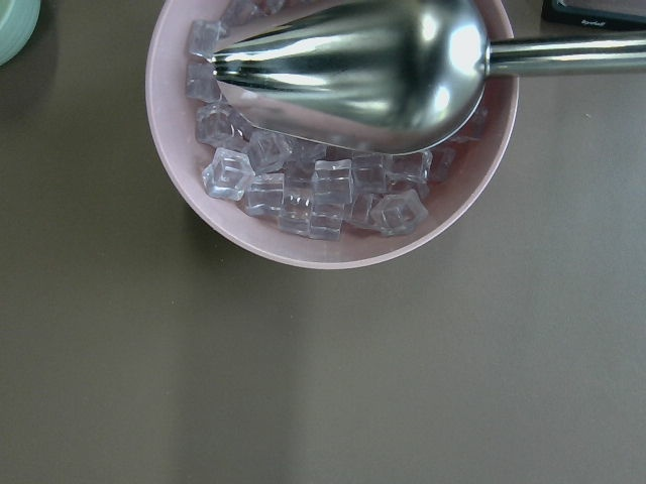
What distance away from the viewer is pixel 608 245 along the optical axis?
33.8 centimetres

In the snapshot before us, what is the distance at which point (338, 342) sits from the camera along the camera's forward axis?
1.137 ft

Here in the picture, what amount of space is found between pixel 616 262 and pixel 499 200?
0.313ft

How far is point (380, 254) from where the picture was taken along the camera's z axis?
0.25 m

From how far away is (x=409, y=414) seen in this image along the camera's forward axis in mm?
345

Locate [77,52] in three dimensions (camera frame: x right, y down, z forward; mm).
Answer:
(-187, -143, 353)

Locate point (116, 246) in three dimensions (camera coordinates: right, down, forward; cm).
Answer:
(-15.7, 0.5, 35.3)

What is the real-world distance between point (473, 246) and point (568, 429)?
0.493 ft

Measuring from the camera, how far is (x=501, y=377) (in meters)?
0.34

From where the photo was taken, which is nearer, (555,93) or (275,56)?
(275,56)

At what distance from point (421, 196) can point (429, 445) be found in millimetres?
188

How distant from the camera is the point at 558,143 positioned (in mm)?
339

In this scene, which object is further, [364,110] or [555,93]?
[555,93]

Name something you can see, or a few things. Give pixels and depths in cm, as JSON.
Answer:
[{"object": "polished steel scoop", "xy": [354, 72], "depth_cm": 23.8}]

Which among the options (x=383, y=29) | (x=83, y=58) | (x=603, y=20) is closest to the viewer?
(x=383, y=29)

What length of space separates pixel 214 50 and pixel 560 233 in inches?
10.51

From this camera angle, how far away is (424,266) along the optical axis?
13.53 inches

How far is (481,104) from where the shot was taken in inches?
10.63
